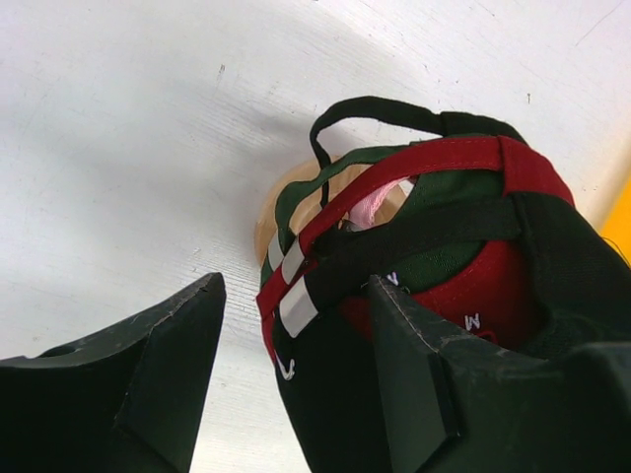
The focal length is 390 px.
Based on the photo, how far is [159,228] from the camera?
1.109ft

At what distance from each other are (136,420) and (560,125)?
497 mm

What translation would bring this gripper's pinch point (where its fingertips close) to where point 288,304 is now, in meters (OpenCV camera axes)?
(-0.003, 0.011, 0.017)

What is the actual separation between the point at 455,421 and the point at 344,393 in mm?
103

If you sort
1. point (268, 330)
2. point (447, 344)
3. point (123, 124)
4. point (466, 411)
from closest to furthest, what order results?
point (466, 411) < point (447, 344) < point (268, 330) < point (123, 124)

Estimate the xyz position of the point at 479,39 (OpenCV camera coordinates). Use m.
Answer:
(0.169, -0.197, 0.377)

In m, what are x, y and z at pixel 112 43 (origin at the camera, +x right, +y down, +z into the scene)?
(-0.152, -0.153, 0.298)

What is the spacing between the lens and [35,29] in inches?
11.17

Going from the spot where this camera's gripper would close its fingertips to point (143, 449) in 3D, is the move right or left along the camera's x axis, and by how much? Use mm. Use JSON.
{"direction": "left", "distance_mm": 30}

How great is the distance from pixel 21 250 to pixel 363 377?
1.005ft

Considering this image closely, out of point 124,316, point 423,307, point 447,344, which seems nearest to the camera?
point 447,344

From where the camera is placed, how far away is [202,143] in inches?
13.07

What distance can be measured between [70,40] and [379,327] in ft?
1.045

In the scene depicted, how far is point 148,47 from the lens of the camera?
0.305m

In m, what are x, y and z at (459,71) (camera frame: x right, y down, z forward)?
(0.150, -0.167, 0.379)

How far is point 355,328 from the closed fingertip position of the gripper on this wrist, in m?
0.032

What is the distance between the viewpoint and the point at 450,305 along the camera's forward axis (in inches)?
5.83

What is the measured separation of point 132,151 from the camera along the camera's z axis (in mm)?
319

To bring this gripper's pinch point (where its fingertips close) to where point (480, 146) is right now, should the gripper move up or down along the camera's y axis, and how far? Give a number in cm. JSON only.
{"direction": "up", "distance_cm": 5.6}

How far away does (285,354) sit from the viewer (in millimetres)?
171

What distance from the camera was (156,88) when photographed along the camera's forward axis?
313mm

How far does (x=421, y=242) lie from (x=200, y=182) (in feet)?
0.785

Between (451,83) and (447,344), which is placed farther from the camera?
(451,83)

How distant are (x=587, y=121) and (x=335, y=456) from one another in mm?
468

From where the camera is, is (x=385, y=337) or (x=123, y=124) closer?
(x=385, y=337)

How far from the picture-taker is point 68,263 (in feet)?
1.068

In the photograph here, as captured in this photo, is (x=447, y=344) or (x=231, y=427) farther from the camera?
(x=231, y=427)
